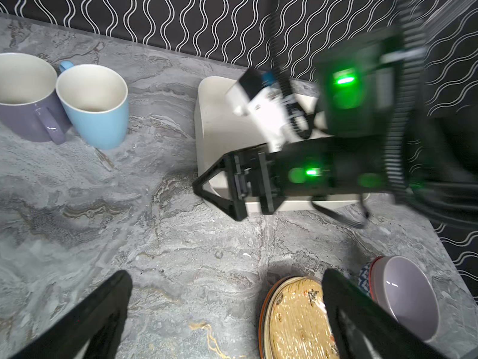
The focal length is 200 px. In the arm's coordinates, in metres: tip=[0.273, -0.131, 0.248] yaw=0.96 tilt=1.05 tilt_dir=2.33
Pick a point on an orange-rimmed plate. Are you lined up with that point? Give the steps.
Orange-rimmed plate: pixel (263, 310)
Going straight down, the gripper lands at: (170, 296)
Offset right in the image ≈ 0.133 m
Offset up in the image ≈ -0.017 m
Image right, in the arm's axes = (cos(yaw), sin(yaw)) = (cos(0.96), sin(0.96)) = (0.574, 0.819)
Image up, in the arm's axes = (-sin(yaw), cos(yaw)) = (-0.819, 0.574)
Move = offset right × image right + offset up × image up = 0.133 × (0.574, 0.819) + (-0.017) × (-0.819, 0.574) = (0.090, 0.099) m
Goal = tip + move = (0.273, -0.131) + (0.090, 0.099) = (0.363, -0.032) m
Distance to move = √(0.090² + 0.099²) = 0.134 m
Lined up (within 0.02 m)? 0.134 ≥ 0.02, so no
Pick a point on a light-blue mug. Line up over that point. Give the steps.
Light-blue mug: pixel (96, 113)
Going straight down, the gripper lands at: (170, 296)
Offset right in the image ≈ -0.130 m
Offset up in the image ≈ 0.187 m
Image right, in the arm's axes = (cos(yaw), sin(yaw)) = (cos(0.96), sin(0.96)) = (0.574, 0.819)
Image up, in the arm's axes = (-sin(yaw), cos(yaw)) = (-0.819, 0.574)
Move = offset right × image right + offset up × image up = -0.130 × (0.574, 0.819) + 0.187 × (-0.819, 0.574) = (-0.228, 0.001) m
Goal = tip + move = (0.273, -0.131) + (-0.228, 0.001) = (0.045, -0.130) m
Distance to move = √((-0.228)² + 0.001²) = 0.228 m
Already lined up (within 0.02 m)? 0.228 ≥ 0.02, so no
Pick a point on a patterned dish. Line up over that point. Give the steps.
Patterned dish: pixel (363, 277)
Going straight down, the gripper lands at: (170, 296)
Offset right in the image ≈ 0.332 m
Offset up in the image ≈ 0.026 m
Image right, in the arm's axes = (cos(yaw), sin(yaw)) = (cos(0.96), sin(0.96)) = (0.574, 0.819)
Image up, in the arm's axes = (-sin(yaw), cos(yaw)) = (-0.819, 0.574)
Move = offset right × image right + offset up × image up = 0.332 × (0.574, 0.819) + 0.026 × (-0.819, 0.574) = (0.169, 0.287) m
Goal = tip + move = (0.273, -0.131) + (0.169, 0.287) = (0.442, 0.156) m
Distance to move = √(0.169² + 0.287²) = 0.333 m
Already lined up (within 0.02 m)? 0.333 ≥ 0.02, so no
